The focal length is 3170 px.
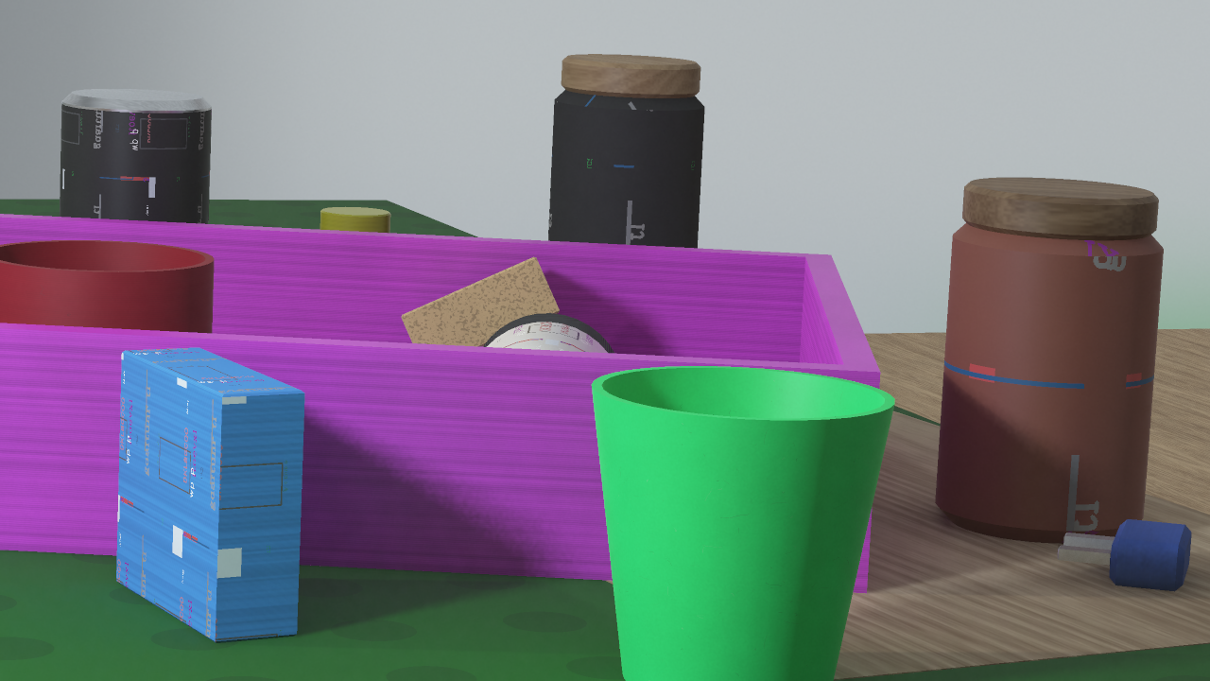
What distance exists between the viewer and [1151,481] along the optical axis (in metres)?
4.945

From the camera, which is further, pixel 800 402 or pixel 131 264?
pixel 131 264

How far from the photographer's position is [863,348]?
109.5cm

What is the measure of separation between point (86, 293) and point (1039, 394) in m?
0.339

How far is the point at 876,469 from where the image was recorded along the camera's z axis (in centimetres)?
91.7

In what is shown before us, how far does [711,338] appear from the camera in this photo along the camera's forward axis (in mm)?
1338

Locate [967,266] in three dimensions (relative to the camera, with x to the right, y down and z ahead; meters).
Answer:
(0.132, -0.027, 1.150)

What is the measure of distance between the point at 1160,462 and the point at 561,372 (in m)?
4.169

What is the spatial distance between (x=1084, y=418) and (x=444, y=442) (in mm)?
241

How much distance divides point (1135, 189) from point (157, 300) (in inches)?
14.20

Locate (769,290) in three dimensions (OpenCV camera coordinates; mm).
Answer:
(69, -21, 1335)

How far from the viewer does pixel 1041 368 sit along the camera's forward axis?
1.134 m

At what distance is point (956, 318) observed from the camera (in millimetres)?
1158

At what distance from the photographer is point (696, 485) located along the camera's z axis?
892 millimetres

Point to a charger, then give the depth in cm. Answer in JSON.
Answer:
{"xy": [1135, 553], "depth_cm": 108.0}

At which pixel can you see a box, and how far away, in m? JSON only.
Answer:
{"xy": [210, 492], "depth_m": 0.953}

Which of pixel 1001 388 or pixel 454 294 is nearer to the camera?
pixel 1001 388

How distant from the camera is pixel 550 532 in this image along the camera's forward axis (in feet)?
3.468

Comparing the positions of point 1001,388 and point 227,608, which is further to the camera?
point 1001,388
